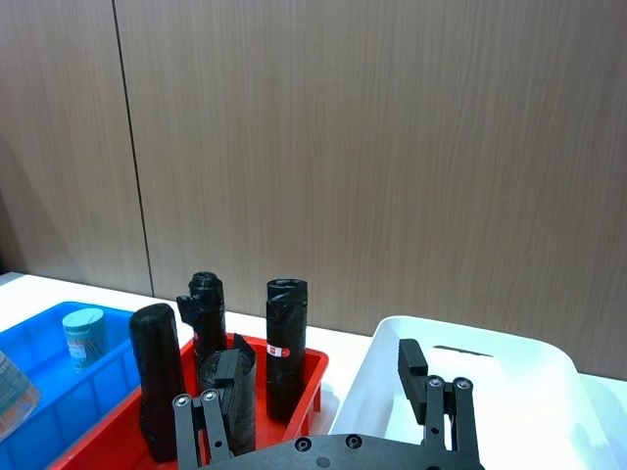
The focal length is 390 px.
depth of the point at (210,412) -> Around 13.1 cm.
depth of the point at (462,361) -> Around 44.7 cm.
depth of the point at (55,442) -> Around 39.4 cm.
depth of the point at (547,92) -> Around 45.7 cm.
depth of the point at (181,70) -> Around 59.3 cm.
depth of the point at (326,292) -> Around 63.0 cm.
